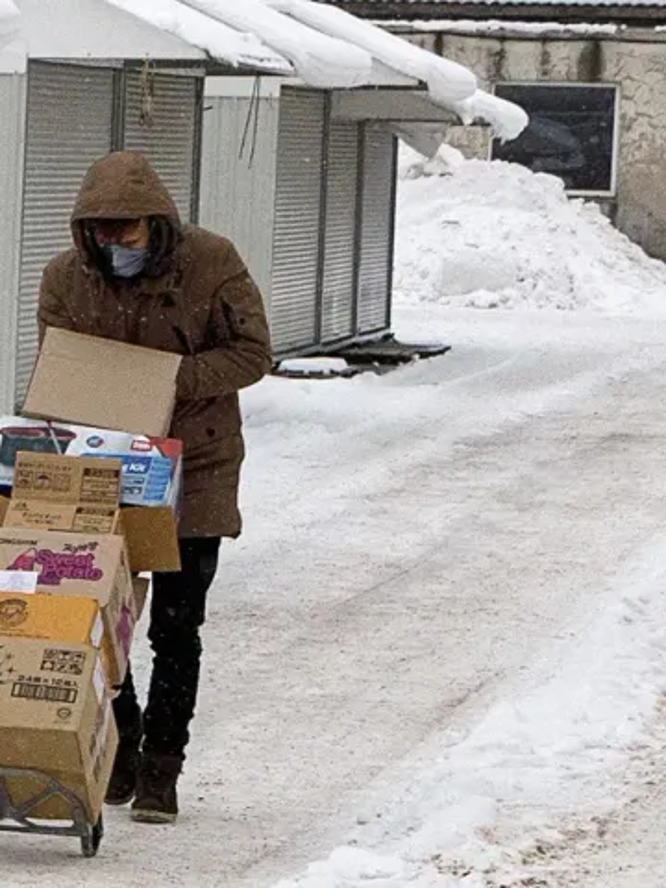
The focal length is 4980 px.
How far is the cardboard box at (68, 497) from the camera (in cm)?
1383.7
